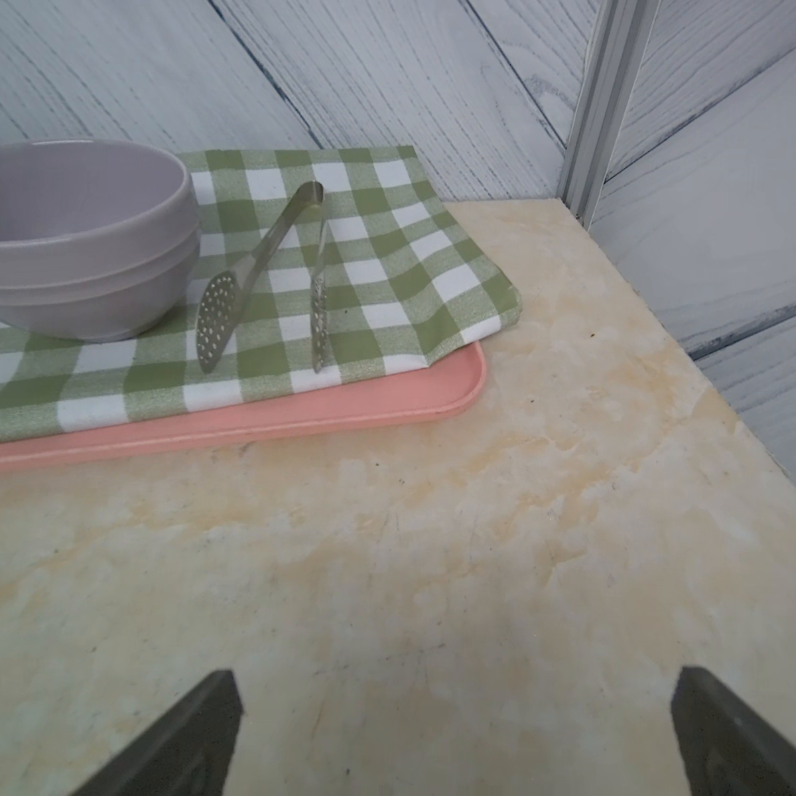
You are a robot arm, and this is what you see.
Question: I need the offset from my fingertips to the green checked cloth at (418,275) along my own left/right, up/down and forward/back axes.
Options: 29 millimeters to the right / 37 millimeters down / 220 millimeters forward | 29 millimeters to the left / 37 millimeters down / 220 millimeters forward | 29 millimeters to the right / 37 millimeters up / 220 millimeters forward | 29 millimeters to the left / 37 millimeters up / 220 millimeters forward
Answer: 29 millimeters to the left / 37 millimeters up / 220 millimeters forward

Question: To grab the pink tray at (314,427), do I steer left or right?
Options: right | left
Answer: left

Question: Would the pink tray at (314,427) remain out ahead of the end effector after it moves 59 millimeters forward?
Options: Yes | No
Answer: Yes

